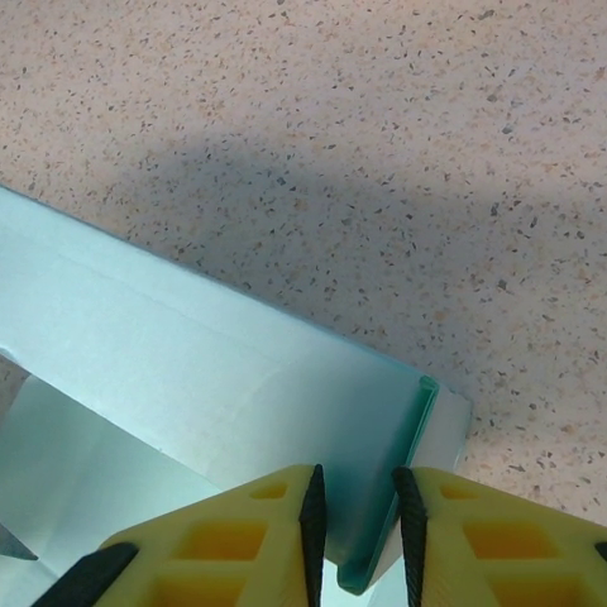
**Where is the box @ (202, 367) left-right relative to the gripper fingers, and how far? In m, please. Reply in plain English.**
The TCP must translate sideways to align with the box @ (202, 367), by 0.04 m to the left.

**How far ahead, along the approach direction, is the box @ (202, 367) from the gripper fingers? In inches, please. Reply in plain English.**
The axial distance from the jaws to the box @ (202, 367) is 1 in.

